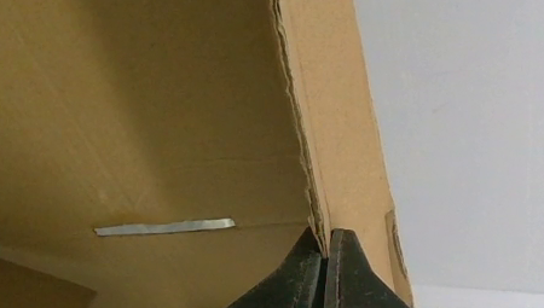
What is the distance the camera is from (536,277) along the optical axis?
599 mm

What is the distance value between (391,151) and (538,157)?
0.511 ft

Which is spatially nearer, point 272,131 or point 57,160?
point 272,131

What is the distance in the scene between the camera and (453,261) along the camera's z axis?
2.079 ft

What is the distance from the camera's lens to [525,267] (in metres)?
0.596

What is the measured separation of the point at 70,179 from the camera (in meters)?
0.220

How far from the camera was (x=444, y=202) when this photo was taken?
58.6cm

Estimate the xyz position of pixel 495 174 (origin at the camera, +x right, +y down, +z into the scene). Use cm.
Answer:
(24.0, 2.2, 53.7)

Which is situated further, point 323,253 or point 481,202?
point 481,202

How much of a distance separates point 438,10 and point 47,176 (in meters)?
0.362

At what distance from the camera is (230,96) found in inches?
7.24

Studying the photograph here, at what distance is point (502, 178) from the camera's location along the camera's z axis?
53.6 centimetres

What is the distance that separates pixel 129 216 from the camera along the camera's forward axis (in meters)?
0.225

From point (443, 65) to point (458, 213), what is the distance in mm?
190

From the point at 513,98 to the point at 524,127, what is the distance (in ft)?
0.116

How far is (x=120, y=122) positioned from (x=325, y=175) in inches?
3.81

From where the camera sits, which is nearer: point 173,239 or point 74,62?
point 74,62

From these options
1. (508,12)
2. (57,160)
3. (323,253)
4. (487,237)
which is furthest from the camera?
(487,237)

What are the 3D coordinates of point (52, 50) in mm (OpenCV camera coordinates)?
(-73, -35, 190)

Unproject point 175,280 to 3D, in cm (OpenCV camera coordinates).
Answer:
(-4.2, 5.7, 24.0)

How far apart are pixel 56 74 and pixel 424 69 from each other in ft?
1.247

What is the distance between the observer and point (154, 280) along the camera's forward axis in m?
0.243

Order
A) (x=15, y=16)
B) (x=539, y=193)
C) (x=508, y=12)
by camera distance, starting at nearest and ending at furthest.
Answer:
(x=15, y=16) → (x=508, y=12) → (x=539, y=193)
